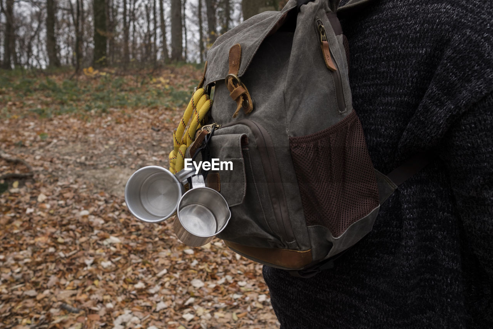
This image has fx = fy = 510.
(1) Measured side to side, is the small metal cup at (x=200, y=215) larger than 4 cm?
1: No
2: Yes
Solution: 2
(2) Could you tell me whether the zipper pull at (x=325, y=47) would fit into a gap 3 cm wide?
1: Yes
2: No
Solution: 1
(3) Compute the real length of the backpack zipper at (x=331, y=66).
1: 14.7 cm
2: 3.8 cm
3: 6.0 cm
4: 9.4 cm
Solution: 1
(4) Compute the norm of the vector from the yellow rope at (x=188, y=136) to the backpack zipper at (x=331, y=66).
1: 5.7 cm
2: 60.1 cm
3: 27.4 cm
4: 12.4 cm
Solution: 3
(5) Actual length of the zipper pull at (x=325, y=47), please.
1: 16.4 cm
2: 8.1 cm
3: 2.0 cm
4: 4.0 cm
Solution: 2
